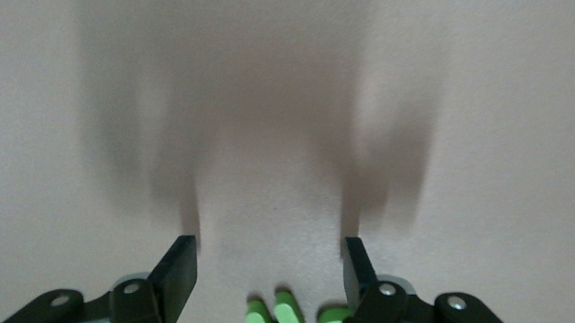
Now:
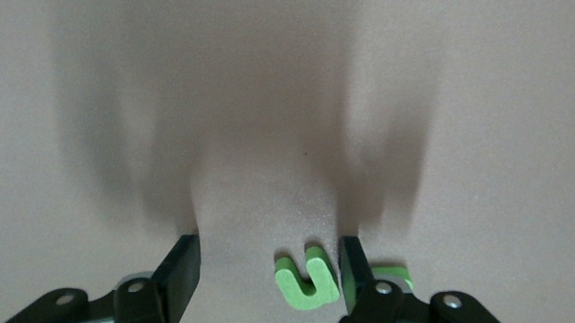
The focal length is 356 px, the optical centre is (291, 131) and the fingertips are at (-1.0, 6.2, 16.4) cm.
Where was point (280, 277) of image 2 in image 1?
[251, 320]
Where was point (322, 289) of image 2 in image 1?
out of view
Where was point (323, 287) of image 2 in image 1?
out of view
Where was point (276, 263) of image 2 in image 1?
[248, 306]
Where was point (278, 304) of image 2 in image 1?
out of view
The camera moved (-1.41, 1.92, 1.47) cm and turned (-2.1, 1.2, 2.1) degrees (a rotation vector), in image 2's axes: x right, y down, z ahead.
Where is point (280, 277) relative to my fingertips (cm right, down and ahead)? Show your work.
In image 1: (251, 320)
Lens distortion: small
With the camera's turn undone = (251, 320) rotated by (2.1, -1.2, -2.1) degrees = (251, 305)
Shift in x = 251 - 280 = -29 px
Pixels from centre = 251 - 291 = -40 px
Depth = (focal length × move right - pixels from centre × move ahead) / shift = (356 × (-1.41) - (-40) × 1.47) / (-29) = (-501.96 - (-58.8)) / (-29) = -443.16 / (-29) = 15.3 cm
Right of the camera = (x - centre x) × depth / focal length = (280 - 291) × 15.3 / 356 = -0.5 cm
Down from the camera = (y - centre y) × depth / focal length = (277 - 131) × 15.3 / 356 = 6.3 cm
From the fingertips = (right, down, depth) - fingertips = (-0.5, 6.3, 15.3) - (-1.0, 6.2, 16.4) = (0.5, 0.1, -1.1) cm
Would the fingertips close on that exact spot? yes
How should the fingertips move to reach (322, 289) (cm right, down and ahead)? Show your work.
In image 1: out of view, so can't triangulate
Depth by eye ≈ 14.7 cm
Right of the camera = (x - centre x) × depth / focal length = (322 - 291) × 14.7 / 356 = 1.3 cm
Down from the camera = (y - centre y) × depth / focal length = (289 - 131) × 14.7 / 356 = 6.5 cm
From the fingertips = (right, down, depth) - fingertips = (1.3, 6.5, 14.7) - (-1.0, 6.2, 16.4) = (2.3, 0.3, -1.7) cm
Would the fingertips close on that exact spot? maybe
